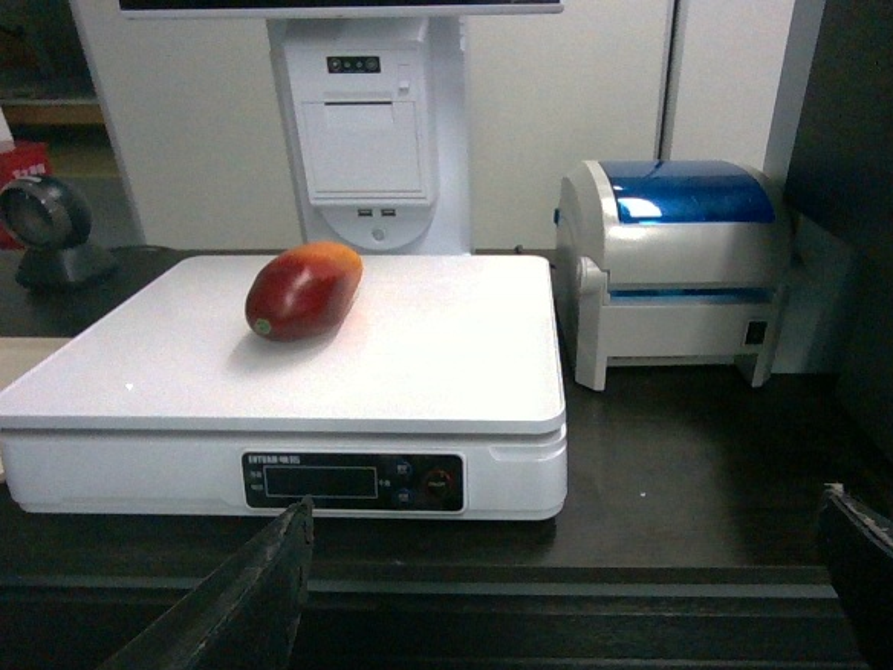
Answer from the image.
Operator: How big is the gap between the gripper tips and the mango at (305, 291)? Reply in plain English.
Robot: It measures 344 mm.
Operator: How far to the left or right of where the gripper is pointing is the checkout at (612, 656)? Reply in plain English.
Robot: For the checkout at (612, 656): 62 mm right.
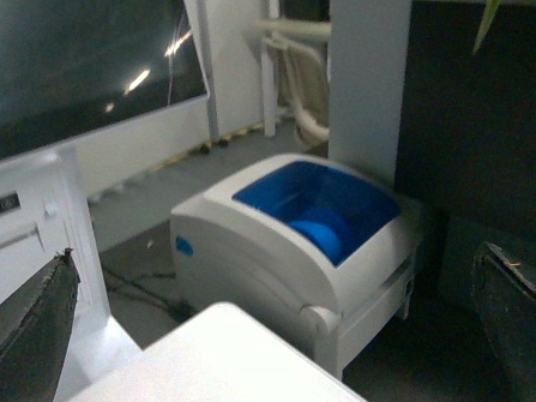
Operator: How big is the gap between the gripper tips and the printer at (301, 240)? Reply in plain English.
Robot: It measures 354 mm.
